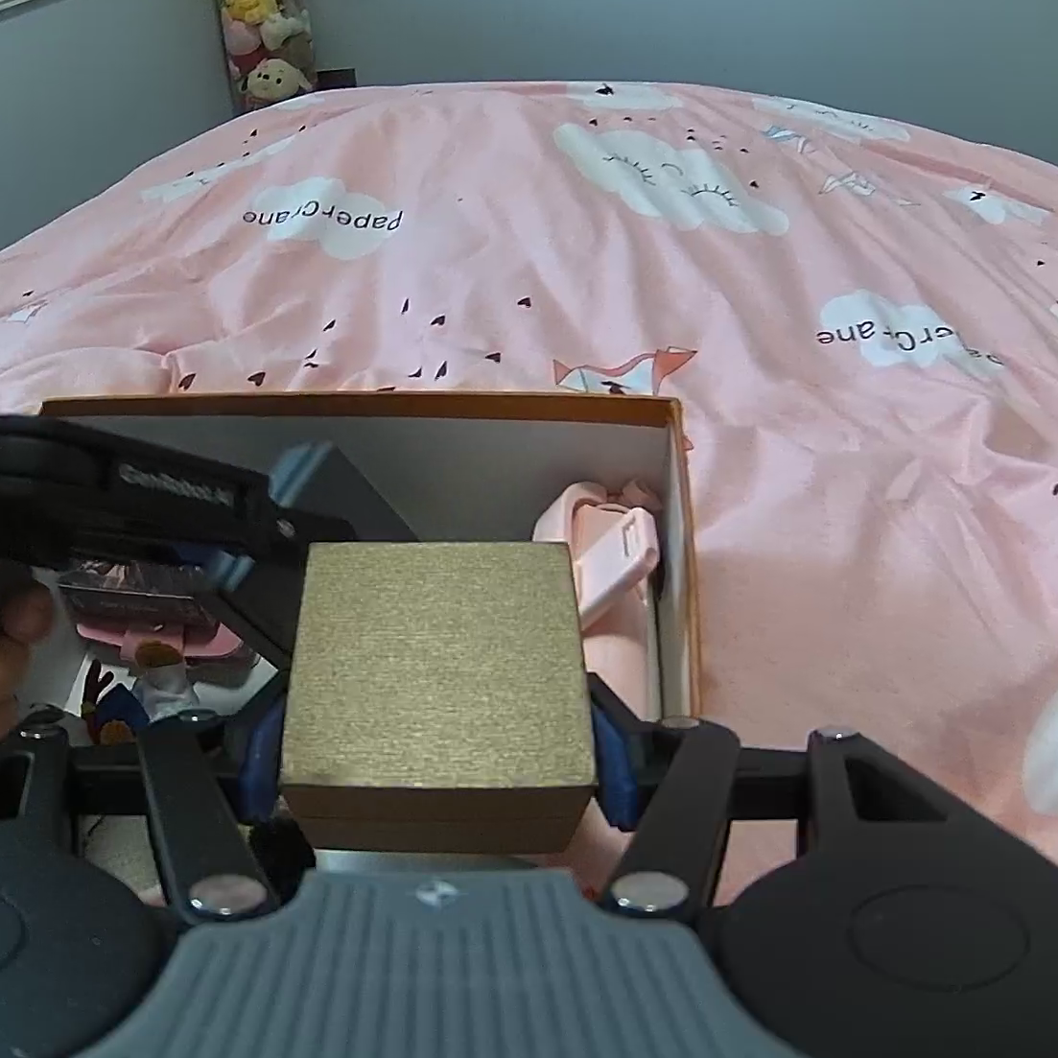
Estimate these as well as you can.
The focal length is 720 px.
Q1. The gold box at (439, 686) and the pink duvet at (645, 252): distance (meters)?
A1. 0.50 m.

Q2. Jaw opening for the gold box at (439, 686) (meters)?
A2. 0.05 m.

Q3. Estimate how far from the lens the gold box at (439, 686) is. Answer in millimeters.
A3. 116 mm.

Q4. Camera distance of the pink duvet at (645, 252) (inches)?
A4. 21 in.

